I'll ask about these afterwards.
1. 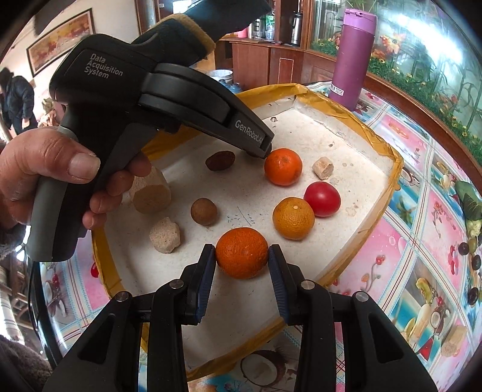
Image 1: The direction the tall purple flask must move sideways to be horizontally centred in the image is left.
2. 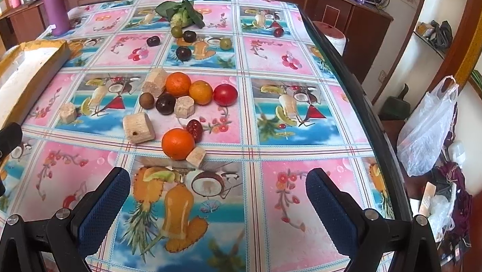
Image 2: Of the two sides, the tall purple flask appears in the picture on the left.
